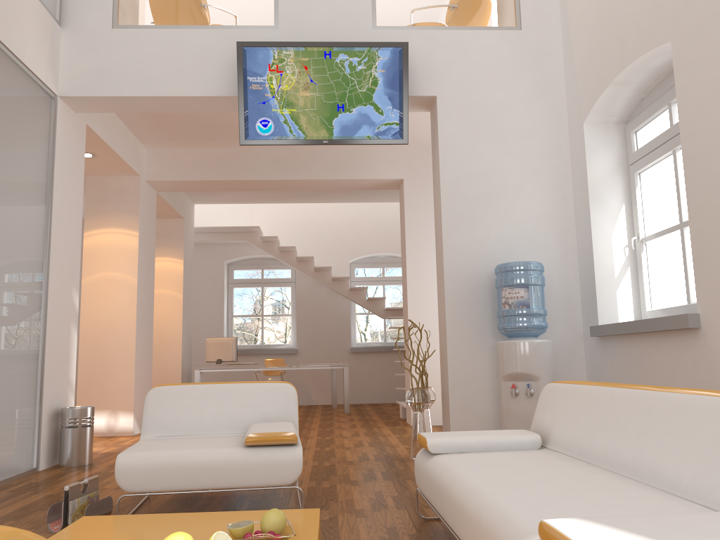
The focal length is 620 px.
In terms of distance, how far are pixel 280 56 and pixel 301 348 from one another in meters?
7.00

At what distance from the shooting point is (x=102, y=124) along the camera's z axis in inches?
242

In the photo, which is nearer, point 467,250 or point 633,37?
point 633,37

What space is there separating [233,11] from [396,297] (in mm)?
8922

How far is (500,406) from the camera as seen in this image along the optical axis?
185 inches

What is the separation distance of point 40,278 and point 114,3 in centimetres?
241

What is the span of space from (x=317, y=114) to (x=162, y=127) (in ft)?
8.62

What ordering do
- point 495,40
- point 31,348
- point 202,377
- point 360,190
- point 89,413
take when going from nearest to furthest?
point 31,348 < point 89,413 < point 495,40 < point 360,190 < point 202,377

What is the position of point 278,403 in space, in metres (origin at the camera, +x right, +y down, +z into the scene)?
(-0.49, 0.81, 3.78)

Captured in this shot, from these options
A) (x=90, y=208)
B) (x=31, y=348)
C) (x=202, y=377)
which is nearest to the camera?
(x=31, y=348)

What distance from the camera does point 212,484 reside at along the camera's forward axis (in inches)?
121

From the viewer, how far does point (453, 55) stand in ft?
17.6

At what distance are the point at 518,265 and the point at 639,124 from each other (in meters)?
1.43

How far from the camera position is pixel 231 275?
462 inches

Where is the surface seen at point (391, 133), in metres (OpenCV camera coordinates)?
(0.26, -1.13, 5.15)

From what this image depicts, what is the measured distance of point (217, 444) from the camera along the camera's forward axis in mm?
3273

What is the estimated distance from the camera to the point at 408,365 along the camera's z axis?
297 inches

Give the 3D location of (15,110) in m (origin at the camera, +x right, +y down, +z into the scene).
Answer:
(-2.48, -1.15, 4.49)

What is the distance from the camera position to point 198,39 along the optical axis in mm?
5279

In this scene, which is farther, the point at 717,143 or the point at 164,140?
the point at 164,140

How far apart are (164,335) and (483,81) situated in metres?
6.18

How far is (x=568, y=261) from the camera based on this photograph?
16.9ft

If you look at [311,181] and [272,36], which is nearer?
[272,36]
